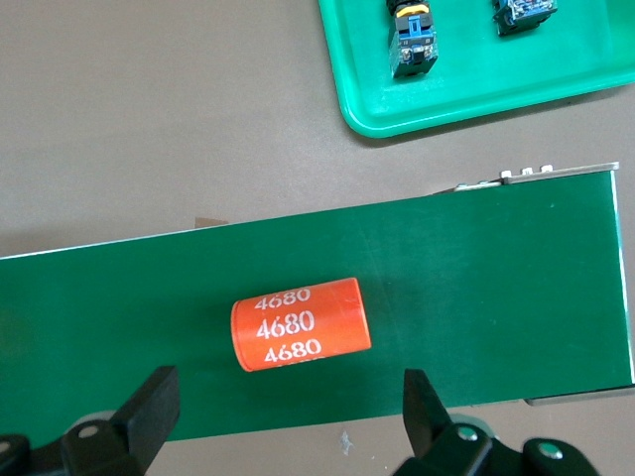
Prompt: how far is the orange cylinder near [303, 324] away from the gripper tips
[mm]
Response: 35

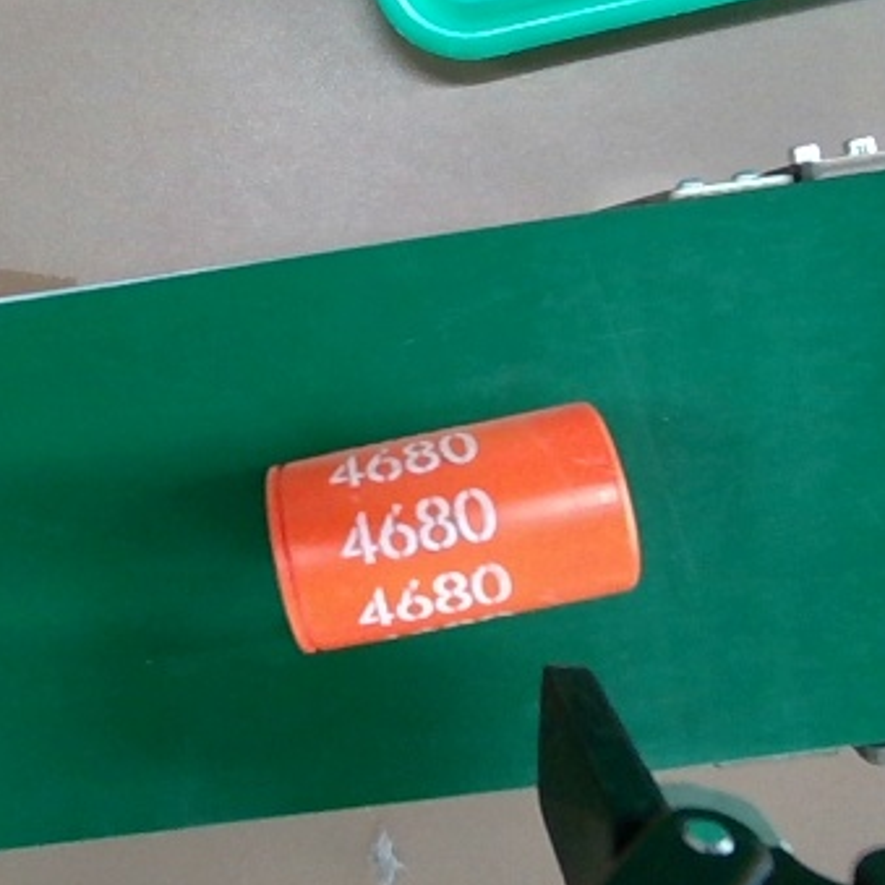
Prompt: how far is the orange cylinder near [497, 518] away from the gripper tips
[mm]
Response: 61

